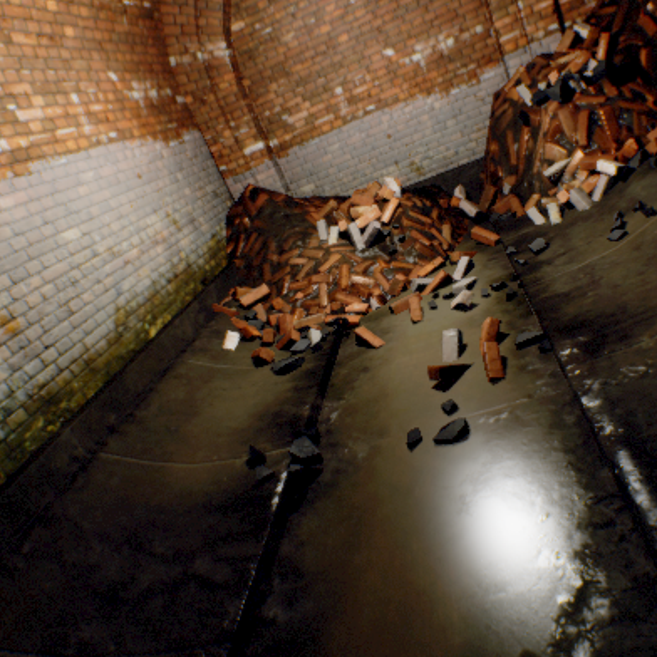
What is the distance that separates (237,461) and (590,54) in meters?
5.40

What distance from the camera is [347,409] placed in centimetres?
378

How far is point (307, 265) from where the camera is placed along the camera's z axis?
19.0 ft

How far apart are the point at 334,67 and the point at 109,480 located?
5.55 metres

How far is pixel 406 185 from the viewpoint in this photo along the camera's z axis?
23.6 feet

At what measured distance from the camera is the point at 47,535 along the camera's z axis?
3085mm

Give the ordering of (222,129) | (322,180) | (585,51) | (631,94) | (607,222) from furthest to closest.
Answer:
(322,180) > (222,129) > (585,51) > (631,94) > (607,222)

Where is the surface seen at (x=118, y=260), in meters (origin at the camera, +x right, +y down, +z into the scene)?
(-1.79, -0.60, 4.73)

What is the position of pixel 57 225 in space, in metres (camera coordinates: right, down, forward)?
(-2.03, -0.79, 4.19)

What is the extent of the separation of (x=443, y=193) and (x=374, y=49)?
2.01m

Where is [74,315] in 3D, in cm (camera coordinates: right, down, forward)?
(-184, -11, 410)

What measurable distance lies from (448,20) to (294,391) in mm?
5064

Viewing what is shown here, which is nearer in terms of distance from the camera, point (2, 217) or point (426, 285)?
point (2, 217)

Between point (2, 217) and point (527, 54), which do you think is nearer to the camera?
point (2, 217)

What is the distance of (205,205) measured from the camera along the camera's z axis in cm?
652

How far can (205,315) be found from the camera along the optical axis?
219 inches

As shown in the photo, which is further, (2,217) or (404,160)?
(404,160)

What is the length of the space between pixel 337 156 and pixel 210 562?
5683 millimetres

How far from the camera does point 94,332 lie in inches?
167

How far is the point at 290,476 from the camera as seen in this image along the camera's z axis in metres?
3.20

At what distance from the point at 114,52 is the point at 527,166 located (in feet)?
14.6

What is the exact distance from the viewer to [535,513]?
91.1 inches

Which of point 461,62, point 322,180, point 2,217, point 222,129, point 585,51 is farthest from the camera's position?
point 322,180
